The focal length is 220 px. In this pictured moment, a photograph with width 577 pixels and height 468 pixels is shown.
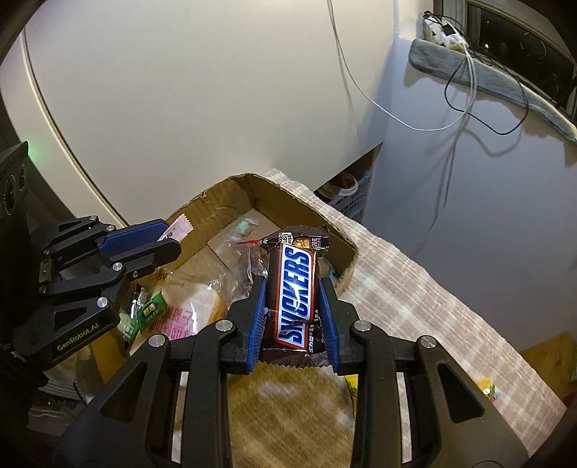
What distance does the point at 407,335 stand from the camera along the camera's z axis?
0.172 m

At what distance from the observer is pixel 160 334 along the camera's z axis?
65mm

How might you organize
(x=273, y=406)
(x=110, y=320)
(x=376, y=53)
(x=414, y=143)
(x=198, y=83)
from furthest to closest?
(x=414, y=143) > (x=376, y=53) > (x=198, y=83) > (x=273, y=406) > (x=110, y=320)

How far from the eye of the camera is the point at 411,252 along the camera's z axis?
749 millimetres

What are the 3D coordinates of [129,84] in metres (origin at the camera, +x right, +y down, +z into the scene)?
(-0.157, -0.141, 0.139)

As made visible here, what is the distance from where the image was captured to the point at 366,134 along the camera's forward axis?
0.490 m

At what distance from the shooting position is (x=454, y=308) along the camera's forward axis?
0.176 meters

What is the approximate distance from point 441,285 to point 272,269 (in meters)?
0.842

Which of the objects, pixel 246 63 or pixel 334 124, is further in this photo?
pixel 334 124

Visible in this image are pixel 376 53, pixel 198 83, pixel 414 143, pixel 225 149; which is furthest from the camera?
pixel 414 143

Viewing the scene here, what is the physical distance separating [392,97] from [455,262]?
0.546 metres

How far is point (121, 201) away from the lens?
20.5 cm

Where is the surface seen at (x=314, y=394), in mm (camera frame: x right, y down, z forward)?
(21, 147, 153)

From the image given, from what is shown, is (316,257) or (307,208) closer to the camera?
(316,257)

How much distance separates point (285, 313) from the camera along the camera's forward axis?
0.098 metres

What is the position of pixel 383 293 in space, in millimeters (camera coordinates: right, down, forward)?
(94, 66, 201)

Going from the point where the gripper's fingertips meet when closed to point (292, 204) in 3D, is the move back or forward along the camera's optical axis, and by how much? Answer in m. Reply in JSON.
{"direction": "forward", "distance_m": 0.086}

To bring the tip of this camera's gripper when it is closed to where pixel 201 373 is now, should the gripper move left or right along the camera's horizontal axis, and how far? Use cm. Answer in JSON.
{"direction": "left", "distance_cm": 2.7}

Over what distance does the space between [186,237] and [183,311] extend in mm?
101

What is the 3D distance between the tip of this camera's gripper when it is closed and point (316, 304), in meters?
0.029

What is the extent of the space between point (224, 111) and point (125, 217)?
0.180 metres

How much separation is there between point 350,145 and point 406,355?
48.5cm

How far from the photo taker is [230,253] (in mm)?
246

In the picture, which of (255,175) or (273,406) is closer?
(273,406)

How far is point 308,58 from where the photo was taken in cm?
25.9

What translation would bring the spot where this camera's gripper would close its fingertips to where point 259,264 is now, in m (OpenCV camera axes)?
(-0.026, -0.007, 0.049)

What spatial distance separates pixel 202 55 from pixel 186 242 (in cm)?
21.6
